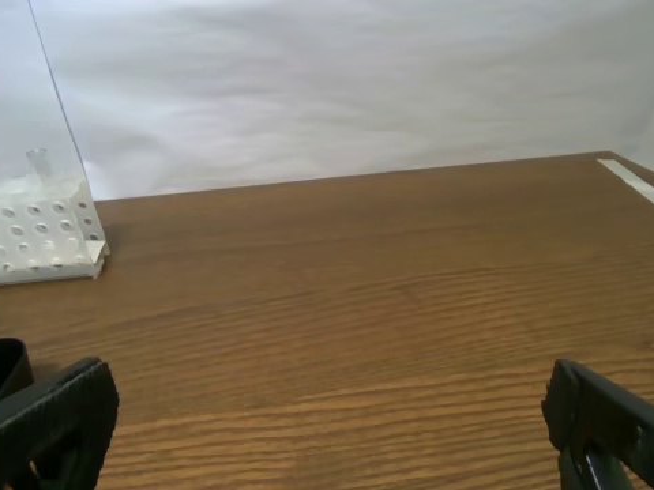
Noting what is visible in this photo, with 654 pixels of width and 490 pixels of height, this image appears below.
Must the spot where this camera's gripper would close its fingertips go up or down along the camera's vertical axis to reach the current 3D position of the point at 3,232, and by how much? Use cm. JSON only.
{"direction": "up", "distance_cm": 4.2}

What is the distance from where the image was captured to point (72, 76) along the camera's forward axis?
20.73 inches

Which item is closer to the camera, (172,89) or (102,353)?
(102,353)

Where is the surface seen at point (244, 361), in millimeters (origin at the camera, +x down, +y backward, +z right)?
(89, -341, -63)

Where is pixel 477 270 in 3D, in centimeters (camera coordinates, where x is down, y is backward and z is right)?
(2.5, -43.2, 14.7)

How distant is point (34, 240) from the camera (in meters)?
0.425

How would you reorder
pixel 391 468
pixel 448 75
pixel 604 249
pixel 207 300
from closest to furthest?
1. pixel 391 468
2. pixel 207 300
3. pixel 604 249
4. pixel 448 75

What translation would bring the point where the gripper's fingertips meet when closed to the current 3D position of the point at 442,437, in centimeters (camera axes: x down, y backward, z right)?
(9.1, -17.9, 7.1)

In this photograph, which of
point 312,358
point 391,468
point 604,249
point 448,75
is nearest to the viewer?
point 391,468

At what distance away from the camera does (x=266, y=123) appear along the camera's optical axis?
590 millimetres

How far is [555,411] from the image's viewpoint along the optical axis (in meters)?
0.089

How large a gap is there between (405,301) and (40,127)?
1.610ft

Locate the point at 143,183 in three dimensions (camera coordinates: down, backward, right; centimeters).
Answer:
(-8.4, -60.5, -24.8)

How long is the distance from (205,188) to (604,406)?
599mm

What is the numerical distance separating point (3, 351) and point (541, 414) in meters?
0.368

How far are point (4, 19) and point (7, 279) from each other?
0.287 m

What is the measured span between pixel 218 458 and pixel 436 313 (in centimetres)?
20.7

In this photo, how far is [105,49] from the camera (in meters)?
0.518

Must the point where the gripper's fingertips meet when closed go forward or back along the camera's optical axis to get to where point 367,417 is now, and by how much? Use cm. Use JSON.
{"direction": "forward", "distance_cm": 19.5}

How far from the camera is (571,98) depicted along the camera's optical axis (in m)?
0.636

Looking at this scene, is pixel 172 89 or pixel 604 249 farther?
pixel 172 89

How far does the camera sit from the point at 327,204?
0.568 metres

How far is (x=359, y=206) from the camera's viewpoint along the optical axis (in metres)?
0.561

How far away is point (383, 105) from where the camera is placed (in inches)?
23.64

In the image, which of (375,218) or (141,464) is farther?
(375,218)

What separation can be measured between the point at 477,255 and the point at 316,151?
27.5cm

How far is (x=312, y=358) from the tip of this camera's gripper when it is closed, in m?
0.250
